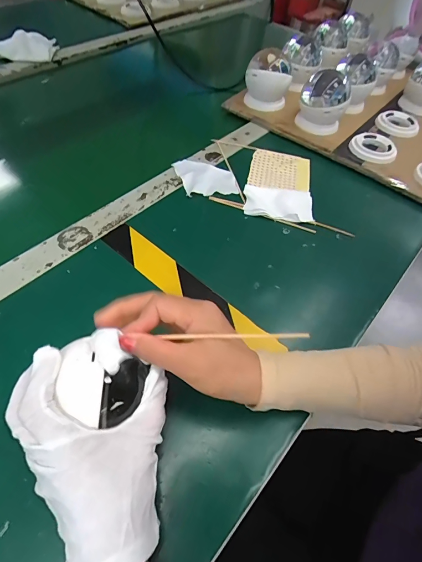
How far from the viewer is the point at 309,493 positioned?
0.450 metres

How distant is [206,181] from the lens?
46.1 centimetres

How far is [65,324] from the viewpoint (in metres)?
0.337

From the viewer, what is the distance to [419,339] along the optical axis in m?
1.708

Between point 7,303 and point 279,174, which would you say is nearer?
point 7,303

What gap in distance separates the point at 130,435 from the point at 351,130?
0.650m

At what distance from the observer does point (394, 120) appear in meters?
0.607

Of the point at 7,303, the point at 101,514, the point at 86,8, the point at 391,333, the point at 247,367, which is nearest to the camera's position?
the point at 101,514

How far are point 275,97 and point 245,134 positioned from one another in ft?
0.368

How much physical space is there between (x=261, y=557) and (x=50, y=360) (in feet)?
1.316

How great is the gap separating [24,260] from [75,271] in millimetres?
61

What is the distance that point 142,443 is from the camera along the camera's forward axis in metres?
0.222

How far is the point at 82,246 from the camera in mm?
388

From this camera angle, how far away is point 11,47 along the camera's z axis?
0.673 meters

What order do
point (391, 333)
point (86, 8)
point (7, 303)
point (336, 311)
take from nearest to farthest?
1. point (7, 303)
2. point (336, 311)
3. point (86, 8)
4. point (391, 333)

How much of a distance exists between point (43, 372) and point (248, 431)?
19.6cm

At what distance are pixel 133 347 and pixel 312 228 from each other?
30.1cm

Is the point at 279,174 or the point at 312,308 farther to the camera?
the point at 312,308

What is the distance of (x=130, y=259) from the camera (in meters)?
0.383

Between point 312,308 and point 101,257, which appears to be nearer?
point 101,257

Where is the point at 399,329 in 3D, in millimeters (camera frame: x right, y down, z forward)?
(965, 248, 1703)

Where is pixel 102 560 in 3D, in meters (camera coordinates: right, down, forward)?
(-0.062, 0.160, 0.191)

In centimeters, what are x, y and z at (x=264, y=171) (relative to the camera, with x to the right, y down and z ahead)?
(8.2, -16.7, 50.7)
